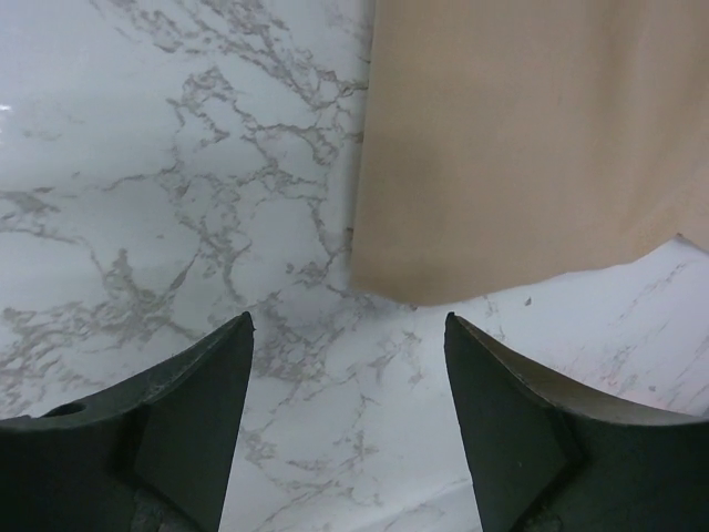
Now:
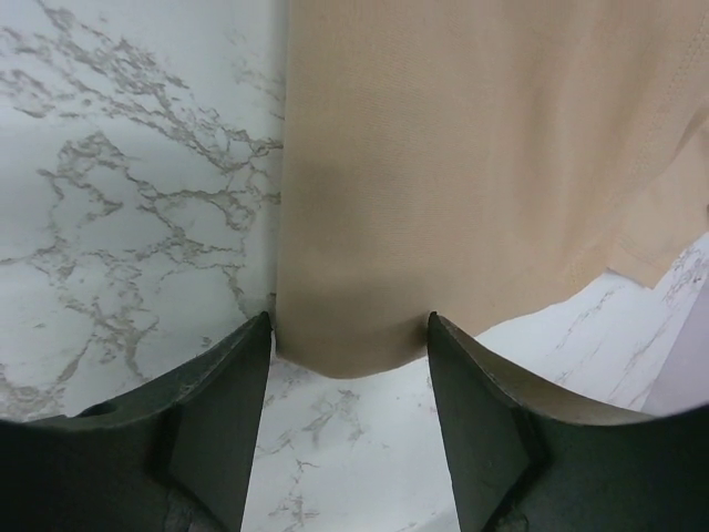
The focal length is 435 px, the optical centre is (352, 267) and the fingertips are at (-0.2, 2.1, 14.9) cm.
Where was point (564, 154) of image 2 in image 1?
[639, 103]
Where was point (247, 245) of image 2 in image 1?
[329, 180]
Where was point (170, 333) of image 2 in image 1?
[259, 256]
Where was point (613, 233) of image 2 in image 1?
[687, 196]
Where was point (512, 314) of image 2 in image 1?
[575, 267]
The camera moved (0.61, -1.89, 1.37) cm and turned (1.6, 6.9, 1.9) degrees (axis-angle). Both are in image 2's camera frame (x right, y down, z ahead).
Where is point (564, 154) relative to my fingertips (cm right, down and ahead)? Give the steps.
Same point in image 1: (639, 103)
Lens distortion: small
Corrected for the turn = (639, 103) rotated by (-1.6, -6.9, -1.9) degrees = (562, 119)
Disparity in y = 119 - 154 = -35 px
Pixels from centre = 119 - 267 = -148 px
Depth = (focal length * move down - pixels from centre * move ahead) / disparity = (435 * (-1.89) - (-148) * 1.37) / (-35) = (-822.15 - (-202.76)) / (-35) = -619.39 / (-35) = 17.7 cm
Right of the camera = (x - centre x) * depth / focal length = (564 - 352) * 17.7 / 435 = 8.6 cm
Down from the camera = (y - centre y) * depth / focal length = (154 - 267) * 17.7 / 435 = -4.6 cm
Offset = (right, down, depth) - fingertips = (8.6, -4.6, 17.7) - (-0.2, 2.1, 14.9) = (8.8, -6.7, 2.8) cm
Would closing now pinch that exact spot? no
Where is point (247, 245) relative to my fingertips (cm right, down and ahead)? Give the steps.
Same point in image 1: (329, 180)
Lens distortion: small
Corrected for the turn = (329, 180) rotated by (-1.6, -6.9, -1.9) degrees = (273, 193)
Disparity in y = 193 - 245 = -52 px
Pixels from centre = 193 - 267 = -74 px
Depth = (focal length * move down - pixels from centre * move ahead) / disparity = (435 * (-1.89) - (-74) * 1.37) / (-52) = (-822.15 - (-101.38)) / (-52) = -720.77 / (-52) = 13.9 cm
Right of the camera = (x - centre x) * depth / focal length = (247 - 352) * 13.9 / 435 = -3.4 cm
Down from the camera = (y - centre y) * depth / focal length = (245 - 267) * 13.9 / 435 = -0.7 cm
Offset = (right, down, depth) - fingertips = (-3.4, -0.7, 13.9) - (-0.2, 2.1, 14.9) = (-3.2, -2.8, -1.0) cm
Would closing now pinch that exact spot? no
